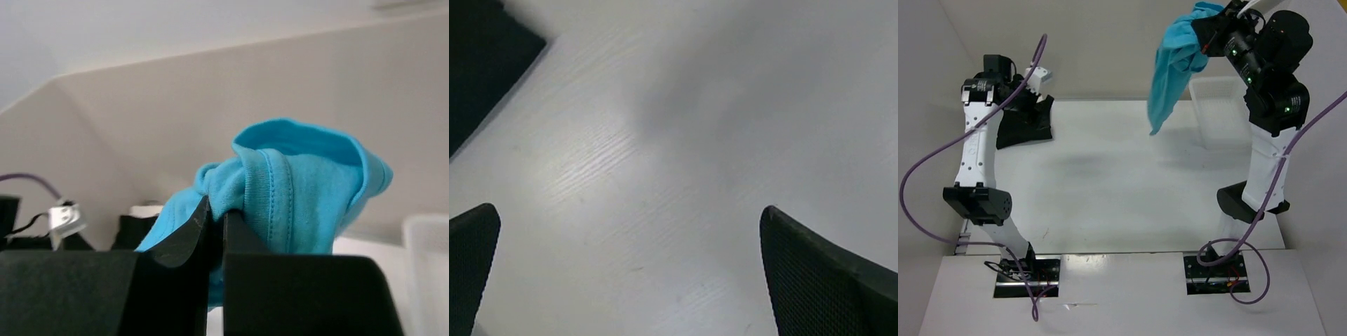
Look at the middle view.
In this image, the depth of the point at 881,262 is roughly 45.6 centimeters.
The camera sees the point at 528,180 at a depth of 44.5 centimeters.
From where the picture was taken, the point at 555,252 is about 45.8 centimeters away.
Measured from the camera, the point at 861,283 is 8.8 centimeters away.
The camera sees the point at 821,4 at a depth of 41.3 centimeters.
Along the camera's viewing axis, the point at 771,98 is 42.8 centimeters out.
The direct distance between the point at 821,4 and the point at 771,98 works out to 9.4 centimeters.
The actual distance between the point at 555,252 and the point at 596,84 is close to 17.5 centimeters.
